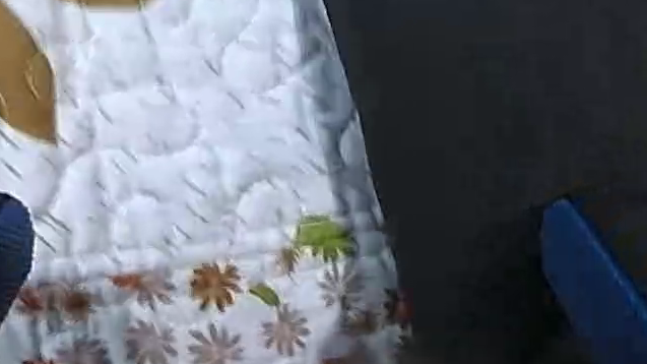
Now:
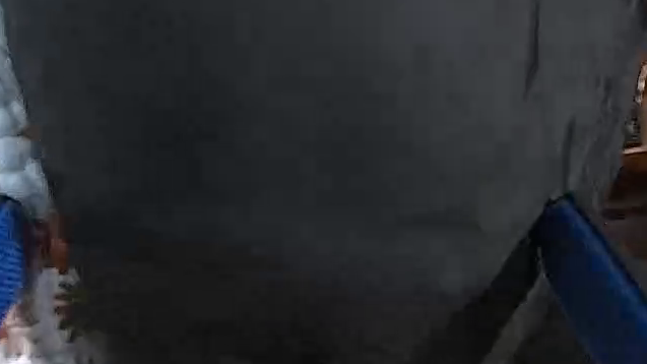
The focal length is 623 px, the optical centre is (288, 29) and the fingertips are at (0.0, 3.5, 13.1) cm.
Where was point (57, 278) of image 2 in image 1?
[398, 331]
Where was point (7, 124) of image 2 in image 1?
[368, 222]
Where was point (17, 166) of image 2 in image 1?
[375, 251]
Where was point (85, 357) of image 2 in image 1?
out of view
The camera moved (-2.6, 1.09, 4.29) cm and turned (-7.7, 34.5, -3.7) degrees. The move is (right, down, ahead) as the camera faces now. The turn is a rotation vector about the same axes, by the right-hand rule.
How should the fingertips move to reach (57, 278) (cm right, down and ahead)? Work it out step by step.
Same point in image 1: (398, 331)
Lens distortion: too large to triangulate
Estimated depth ~ 11.3 cm
Right of the camera ~ -4.7 cm
Down from the camera ~ 5.0 cm
Offset = (right, down, depth) - fingertips = (-4.7, 5.0, 11.3) - (0.0, 3.5, 13.1) = (-4.7, 1.5, -1.8) cm
Between the fingers? maybe
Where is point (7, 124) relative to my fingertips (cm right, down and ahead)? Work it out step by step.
Same point in image 1: (368, 222)
Lens distortion: too large to triangulate
Estimated depth ~ 11.1 cm
Right of the camera ~ -5.4 cm
Down from the camera ~ 1.8 cm
Offset = (right, down, depth) - fingertips = (-5.4, 1.8, 11.1) - (0.0, 3.5, 13.1) = (-5.4, -1.7, -2.0) cm
Between the fingers? no
